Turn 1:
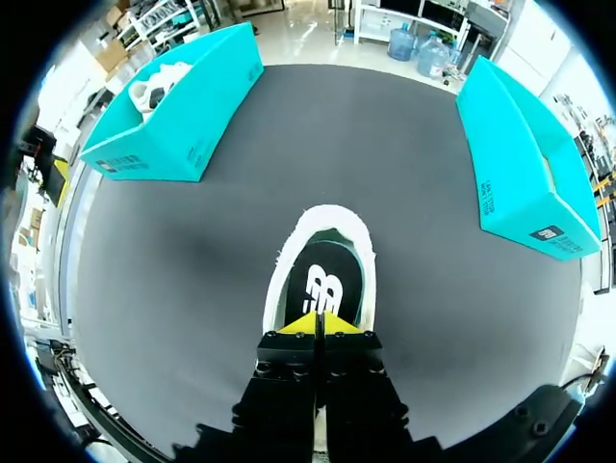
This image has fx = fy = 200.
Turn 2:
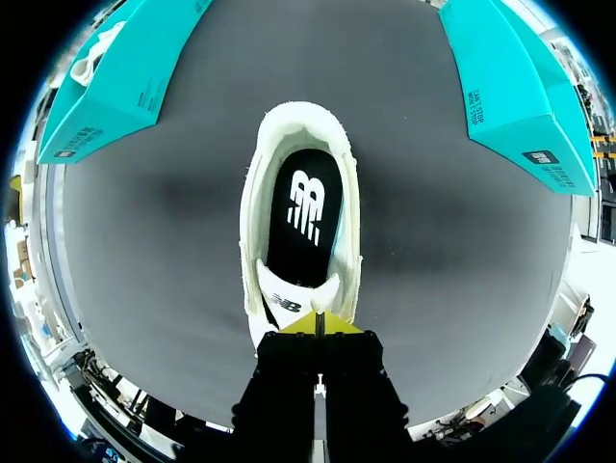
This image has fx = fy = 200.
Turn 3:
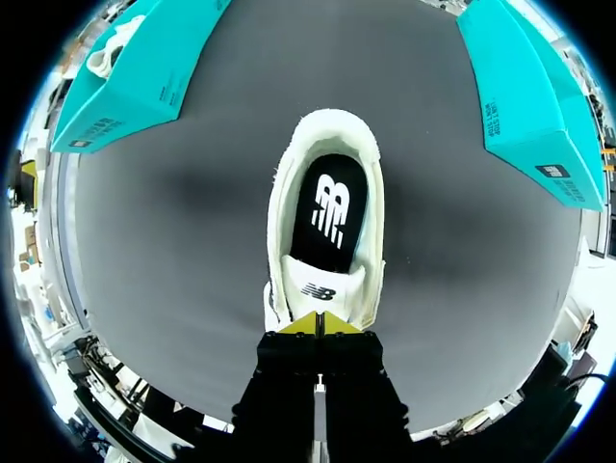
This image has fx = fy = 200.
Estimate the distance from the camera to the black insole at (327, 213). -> Roughly 0.170 m from the viewpoint.
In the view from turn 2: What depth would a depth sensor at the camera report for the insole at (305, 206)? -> Close to 0.164 m.
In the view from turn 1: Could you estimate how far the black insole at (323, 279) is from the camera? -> 0.134 m.
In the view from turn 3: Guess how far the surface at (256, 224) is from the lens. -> The surface at (256, 224) sits about 0.217 m away.
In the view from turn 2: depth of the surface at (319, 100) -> 0.183 m or so.
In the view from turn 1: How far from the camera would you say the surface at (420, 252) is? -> Maybe 0.225 m.
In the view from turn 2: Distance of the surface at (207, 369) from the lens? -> I'd estimate 0.251 m.
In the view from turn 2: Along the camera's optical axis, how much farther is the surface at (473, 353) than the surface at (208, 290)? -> The surface at (473, 353) is farther by 0.050 m.
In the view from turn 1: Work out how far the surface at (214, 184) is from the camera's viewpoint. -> Roughly 0.257 m from the viewpoint.
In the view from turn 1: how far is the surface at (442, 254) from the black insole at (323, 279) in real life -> Best guess: 0.177 m.
